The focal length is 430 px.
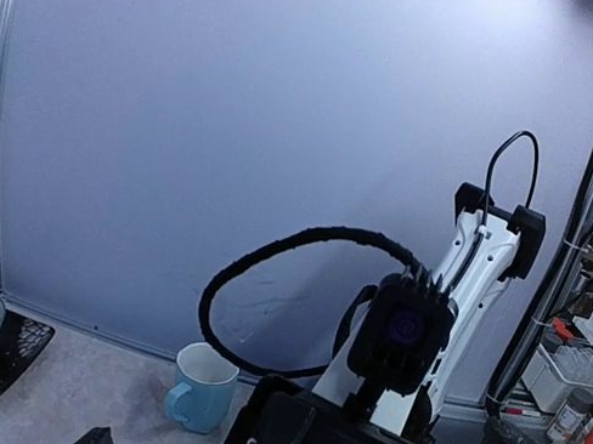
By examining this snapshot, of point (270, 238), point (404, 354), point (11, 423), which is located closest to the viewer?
point (404, 354)

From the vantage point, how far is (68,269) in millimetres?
718

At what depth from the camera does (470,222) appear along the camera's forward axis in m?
0.38

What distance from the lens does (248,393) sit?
0.64m

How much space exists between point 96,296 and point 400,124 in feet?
1.98

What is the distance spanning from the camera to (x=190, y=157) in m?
0.63

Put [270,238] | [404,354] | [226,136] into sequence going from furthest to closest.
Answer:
[270,238] → [226,136] → [404,354]

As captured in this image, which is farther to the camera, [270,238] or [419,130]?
[270,238]

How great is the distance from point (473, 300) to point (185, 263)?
47.8 centimetres

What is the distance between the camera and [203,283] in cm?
69.7

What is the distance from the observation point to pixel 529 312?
0.66m

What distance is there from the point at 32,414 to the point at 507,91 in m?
0.81

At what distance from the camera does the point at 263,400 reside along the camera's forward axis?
0.638 ft

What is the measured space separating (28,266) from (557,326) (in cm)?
115.5

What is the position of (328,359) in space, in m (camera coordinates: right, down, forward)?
(0.056, 0.240, 0.721)

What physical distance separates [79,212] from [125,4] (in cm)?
35.6

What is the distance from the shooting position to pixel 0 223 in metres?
0.70

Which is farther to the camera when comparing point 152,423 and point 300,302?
point 300,302

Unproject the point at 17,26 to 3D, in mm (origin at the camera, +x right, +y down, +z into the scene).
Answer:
(-479, -345, 581)

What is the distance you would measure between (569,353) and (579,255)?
0.25m

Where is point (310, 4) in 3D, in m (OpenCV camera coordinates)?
(0.020, -0.303, 0.545)

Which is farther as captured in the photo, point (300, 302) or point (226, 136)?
point (300, 302)

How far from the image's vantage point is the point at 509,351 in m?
0.68
